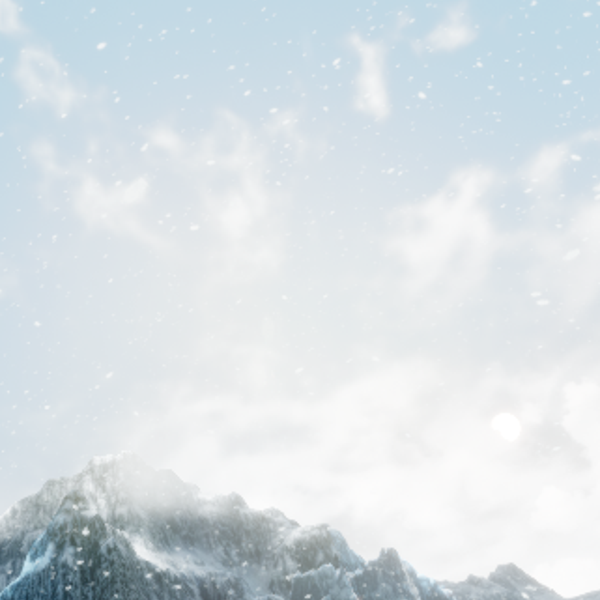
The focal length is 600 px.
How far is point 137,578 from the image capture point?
28538 mm

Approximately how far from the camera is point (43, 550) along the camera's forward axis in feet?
93.8

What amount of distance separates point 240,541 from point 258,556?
2.00 metres

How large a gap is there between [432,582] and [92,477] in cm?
2587

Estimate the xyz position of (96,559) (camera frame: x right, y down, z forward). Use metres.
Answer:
(-9.70, 12.74, 27.92)

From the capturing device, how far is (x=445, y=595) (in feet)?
119

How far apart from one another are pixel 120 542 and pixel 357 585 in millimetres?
14536

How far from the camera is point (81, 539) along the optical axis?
28.8m

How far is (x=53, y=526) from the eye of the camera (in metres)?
29.6

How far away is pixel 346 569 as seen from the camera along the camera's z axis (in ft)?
121

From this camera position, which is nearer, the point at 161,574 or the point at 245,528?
the point at 161,574

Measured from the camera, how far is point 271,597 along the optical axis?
33282mm

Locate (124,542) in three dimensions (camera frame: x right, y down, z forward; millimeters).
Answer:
(-9581, 13682, 32019)

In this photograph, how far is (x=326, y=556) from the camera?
3840 centimetres

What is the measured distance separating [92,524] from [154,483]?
16184mm

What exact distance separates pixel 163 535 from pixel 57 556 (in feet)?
43.5

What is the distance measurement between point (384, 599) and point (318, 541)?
6.89 meters

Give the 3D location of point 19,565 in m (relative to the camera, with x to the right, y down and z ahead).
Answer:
(-17.34, 16.91, 36.60)

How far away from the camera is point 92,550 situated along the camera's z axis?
28379 mm
